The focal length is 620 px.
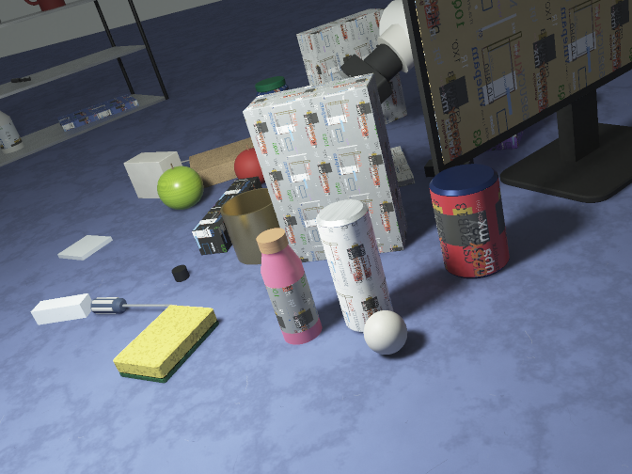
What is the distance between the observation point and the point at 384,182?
739 millimetres

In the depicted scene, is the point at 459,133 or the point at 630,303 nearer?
the point at 630,303

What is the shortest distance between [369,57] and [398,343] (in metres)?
0.638

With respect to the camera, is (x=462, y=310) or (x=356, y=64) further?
(x=356, y=64)

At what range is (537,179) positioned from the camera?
0.835 metres

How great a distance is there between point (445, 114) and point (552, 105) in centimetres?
18.8

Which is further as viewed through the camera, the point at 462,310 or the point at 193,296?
the point at 193,296

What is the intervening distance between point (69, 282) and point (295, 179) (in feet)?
1.394

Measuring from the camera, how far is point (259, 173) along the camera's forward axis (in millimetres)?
1086

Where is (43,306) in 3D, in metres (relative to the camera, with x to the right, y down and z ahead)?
(-0.368, 0.093, 0.859)

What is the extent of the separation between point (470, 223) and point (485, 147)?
129 millimetres

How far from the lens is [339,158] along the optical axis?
2.414 ft

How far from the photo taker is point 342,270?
613 millimetres

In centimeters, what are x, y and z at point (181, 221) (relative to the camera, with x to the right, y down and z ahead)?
(-22.6, -2.6, 106.2)

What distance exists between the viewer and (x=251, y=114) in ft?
2.402

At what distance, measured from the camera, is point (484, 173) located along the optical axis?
25.79 inches

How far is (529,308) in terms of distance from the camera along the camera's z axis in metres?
0.613
